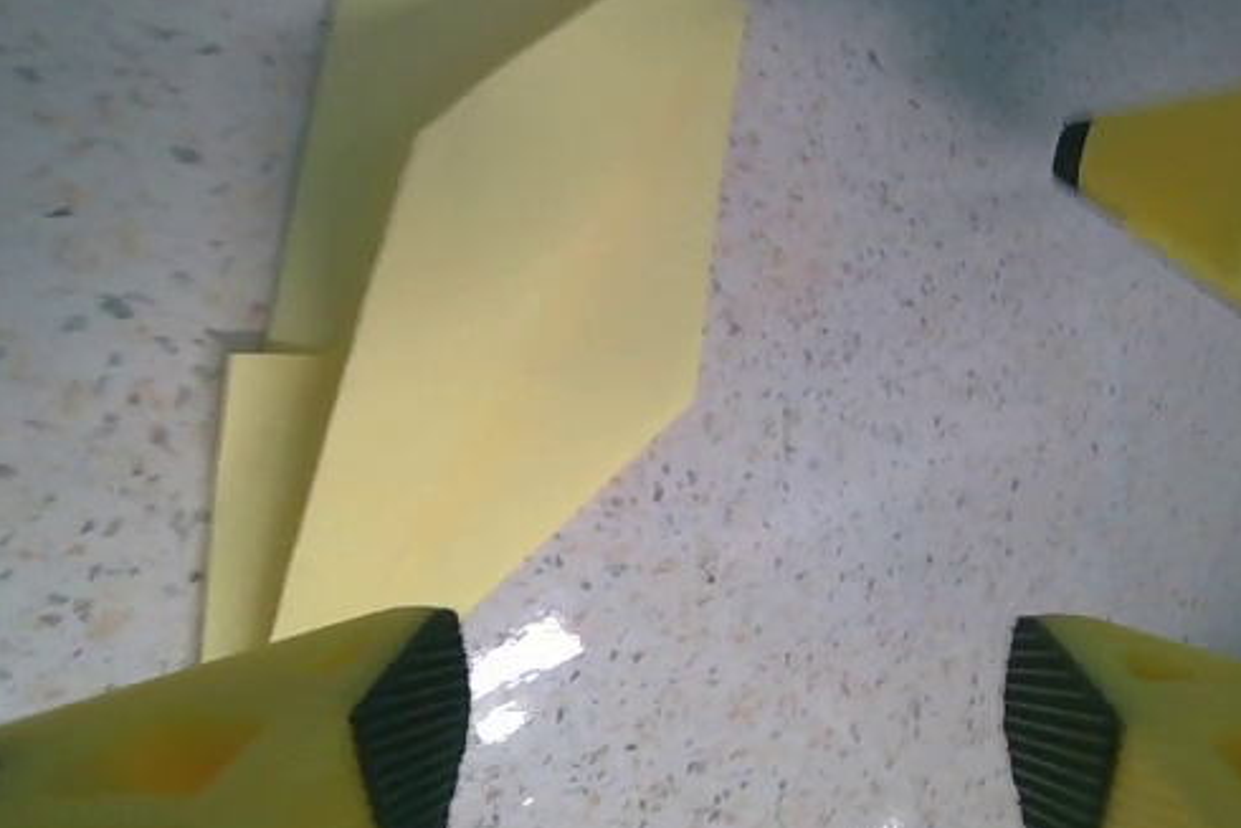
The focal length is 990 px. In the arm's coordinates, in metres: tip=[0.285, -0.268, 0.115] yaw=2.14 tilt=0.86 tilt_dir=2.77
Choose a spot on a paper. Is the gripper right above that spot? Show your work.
Paper: at (505, 221)
Where the gripper would land: (322, 487)
Error right in the image ≈ 0.035 m
Error up in the image ≈ 0.048 m
Image right, in the arm's axes = (cos(yaw), sin(yaw)) = (cos(2.14), sin(2.14)) = (-0.539, 0.842)
Image up, in the arm's axes = (-sin(yaw), cos(yaw)) = (-0.842, -0.539)
Move = error right × image right + error up × image up = 0.035 × (-0.539, 0.842) + 0.048 × (-0.842, -0.539) = (-0.059, 0.004) m
New position = tip + move = (0.285, -0.268) + (-0.059, 0.004) = (0.226, -0.264) m
Distance to move = √((-0.059)² + 0.004²) = 0.059 m
Lined up (within 0.02 m)? 0.059 ≥ 0.02, so no
